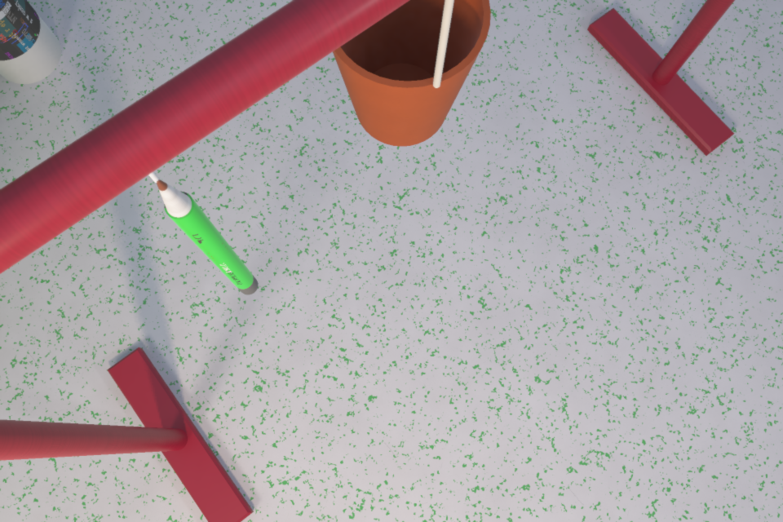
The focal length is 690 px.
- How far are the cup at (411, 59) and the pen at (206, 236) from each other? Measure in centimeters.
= 17.4
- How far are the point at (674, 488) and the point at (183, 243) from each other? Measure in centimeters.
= 44.9
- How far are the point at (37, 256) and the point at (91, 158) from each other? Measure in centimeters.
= 47.6
